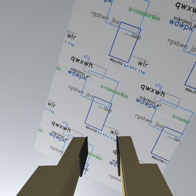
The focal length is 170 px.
the sheet of paper at x=133, y=78 left or right of hand: right
fingers to the sheet of paper at x=133, y=78 forward along the approach axis: 7.5 cm
the sheet of paper at x=133, y=78 vertical displacement from gripper boresight, wrist camera: 6.5 cm up
